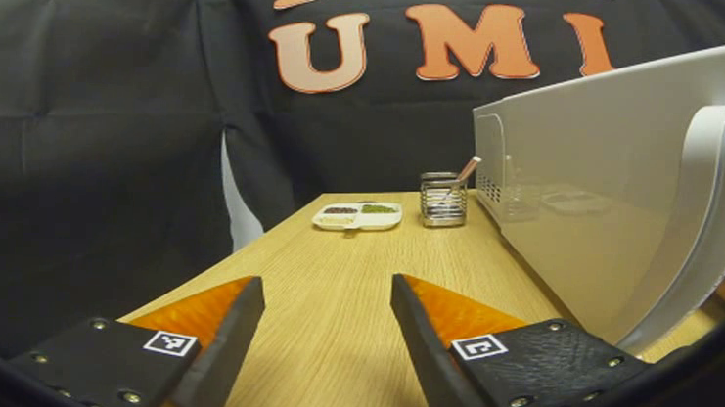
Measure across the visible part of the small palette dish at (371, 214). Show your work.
True size ≈ 16.8 cm
Opposite edges: (314, 217), (401, 215)
Size in the image = √((401 − 314)² + (217 − 215)²) = 87 px
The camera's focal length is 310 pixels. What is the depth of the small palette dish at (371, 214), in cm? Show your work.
Depth = focal length × true size / size in the image = 310 × 16.8 / 87 = 59.9 cm
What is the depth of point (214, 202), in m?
1.000
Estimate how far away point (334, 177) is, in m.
1.003
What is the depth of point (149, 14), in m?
0.788
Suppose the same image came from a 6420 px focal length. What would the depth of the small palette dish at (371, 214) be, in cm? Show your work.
Depth = focal length × true size / size in the image = 6420 × 16.8 / 87 = 1239.7 cm
